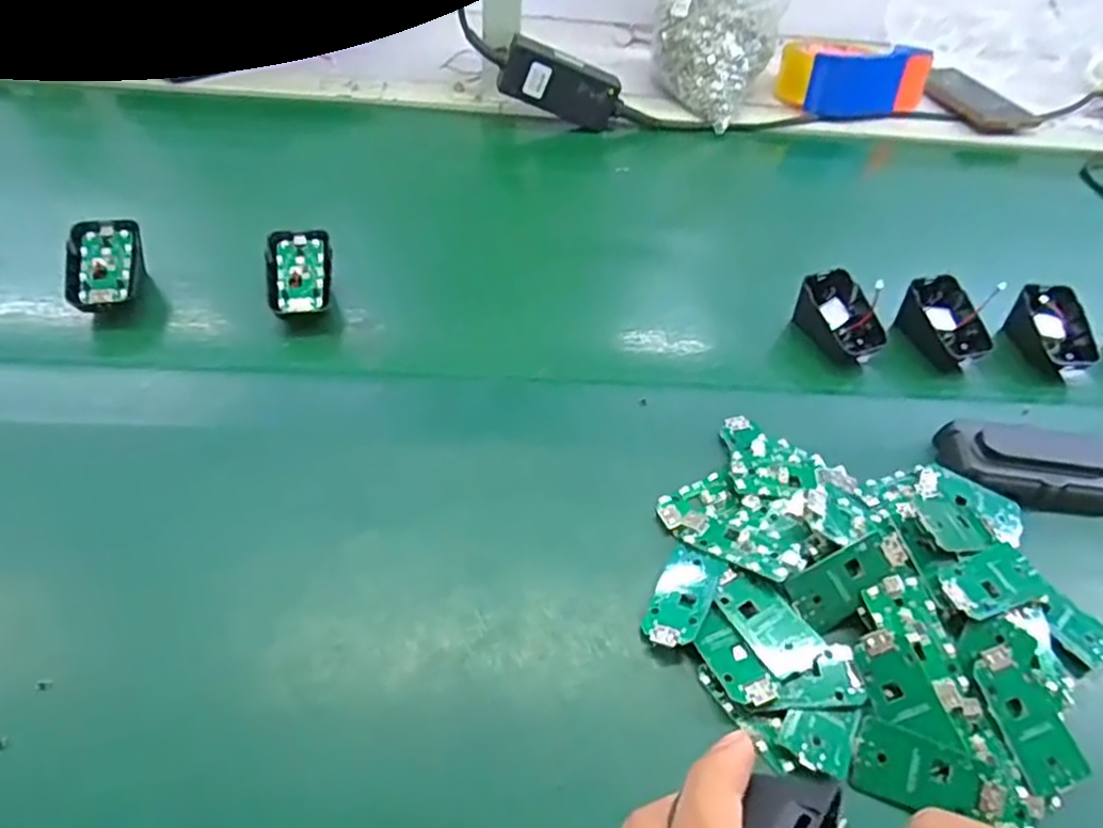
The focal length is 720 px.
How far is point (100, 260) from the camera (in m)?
0.487
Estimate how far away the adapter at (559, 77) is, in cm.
70.9
